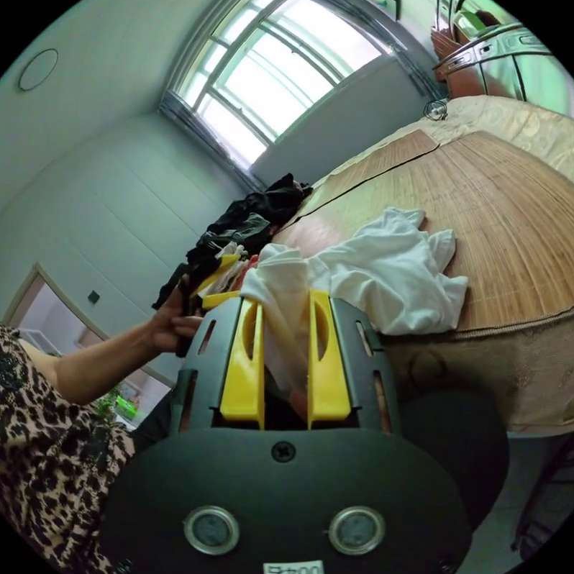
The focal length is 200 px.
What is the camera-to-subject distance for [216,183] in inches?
119.49

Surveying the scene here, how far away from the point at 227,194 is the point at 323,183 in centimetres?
209.5

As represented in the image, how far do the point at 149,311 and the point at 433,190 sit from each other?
2.74m

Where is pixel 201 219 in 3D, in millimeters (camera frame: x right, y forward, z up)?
(-1277, 2781, 1015)

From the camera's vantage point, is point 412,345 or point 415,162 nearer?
point 412,345

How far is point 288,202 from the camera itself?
61.66 inches

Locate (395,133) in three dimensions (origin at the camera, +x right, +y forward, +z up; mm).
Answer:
(923, 1304, 1335)

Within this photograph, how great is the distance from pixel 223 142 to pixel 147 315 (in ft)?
9.71

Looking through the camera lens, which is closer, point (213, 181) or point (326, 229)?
point (326, 229)

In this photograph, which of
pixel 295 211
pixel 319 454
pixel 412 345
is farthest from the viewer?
pixel 295 211

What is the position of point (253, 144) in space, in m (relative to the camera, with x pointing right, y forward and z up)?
(-0.549, 2.858, 2.357)

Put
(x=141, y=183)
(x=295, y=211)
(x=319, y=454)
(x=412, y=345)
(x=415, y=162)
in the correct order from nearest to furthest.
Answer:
(x=319, y=454) → (x=412, y=345) → (x=415, y=162) → (x=295, y=211) → (x=141, y=183)

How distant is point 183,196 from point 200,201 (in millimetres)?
270

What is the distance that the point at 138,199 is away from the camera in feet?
7.23

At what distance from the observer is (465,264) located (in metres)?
0.23

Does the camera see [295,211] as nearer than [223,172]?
Yes

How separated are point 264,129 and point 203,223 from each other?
5.823 feet

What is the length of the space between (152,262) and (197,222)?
890 millimetres

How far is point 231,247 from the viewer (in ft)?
3.19

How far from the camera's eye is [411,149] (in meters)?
0.79

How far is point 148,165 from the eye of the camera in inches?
91.46

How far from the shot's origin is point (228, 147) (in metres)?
2.95

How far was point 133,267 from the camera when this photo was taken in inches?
82.32
